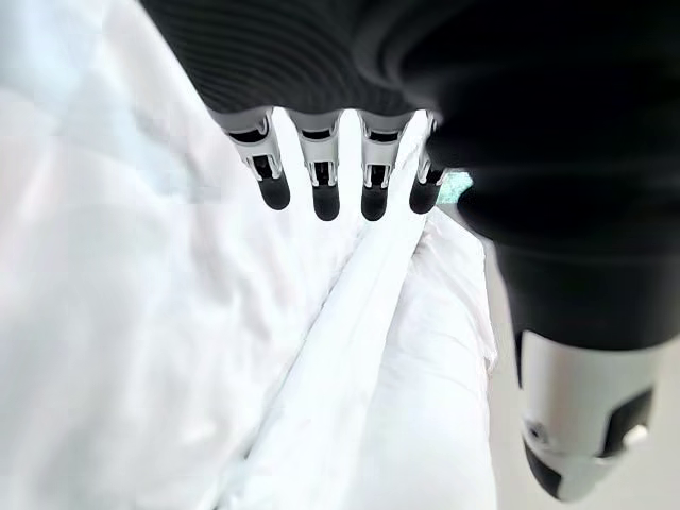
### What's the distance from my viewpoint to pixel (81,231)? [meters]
0.119 m

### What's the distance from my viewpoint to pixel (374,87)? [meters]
0.066 m

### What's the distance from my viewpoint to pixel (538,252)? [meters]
0.048 m

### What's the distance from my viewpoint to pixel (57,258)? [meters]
0.113 m

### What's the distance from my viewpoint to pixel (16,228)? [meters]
0.103 m

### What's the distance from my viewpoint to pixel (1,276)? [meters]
0.100 m

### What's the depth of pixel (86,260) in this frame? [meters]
0.121 m

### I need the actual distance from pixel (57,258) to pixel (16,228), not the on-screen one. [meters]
0.014 m

